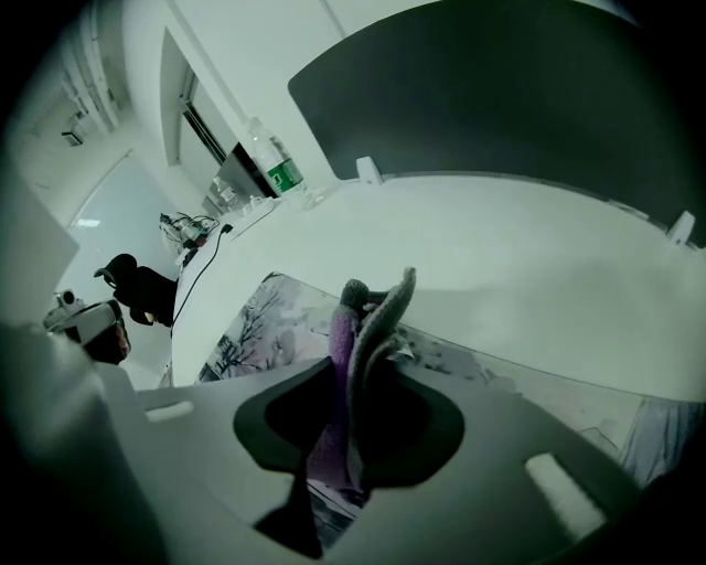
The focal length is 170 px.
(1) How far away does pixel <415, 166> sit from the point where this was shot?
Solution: ~24.4 cm.
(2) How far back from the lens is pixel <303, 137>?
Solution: ~40.2 cm.
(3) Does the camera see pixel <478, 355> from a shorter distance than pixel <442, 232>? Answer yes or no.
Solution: Yes.
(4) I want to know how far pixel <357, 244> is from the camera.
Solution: ~21.7 cm.
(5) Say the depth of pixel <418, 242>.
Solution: ~17.9 cm.
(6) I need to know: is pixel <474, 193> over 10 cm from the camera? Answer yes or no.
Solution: Yes.
